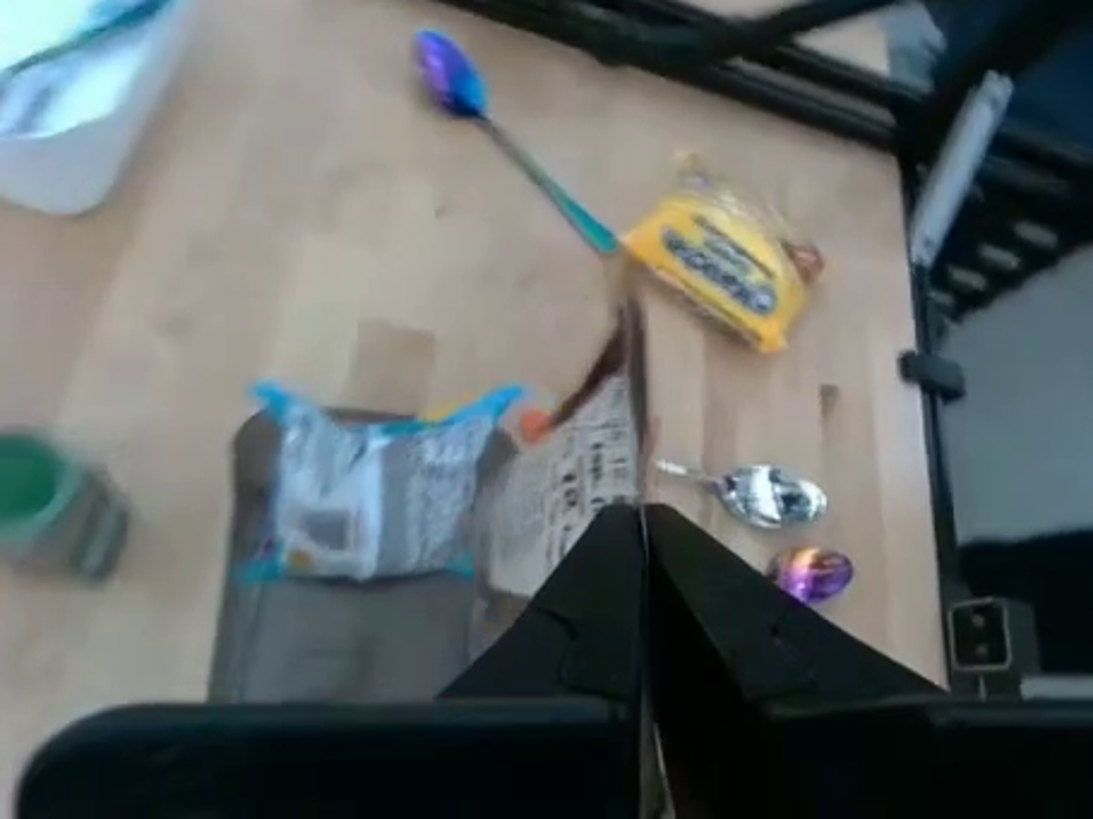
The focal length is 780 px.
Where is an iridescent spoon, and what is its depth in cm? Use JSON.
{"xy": [457, 87], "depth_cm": 54.8}
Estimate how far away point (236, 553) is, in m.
0.404
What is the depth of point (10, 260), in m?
0.429
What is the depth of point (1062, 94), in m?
0.776
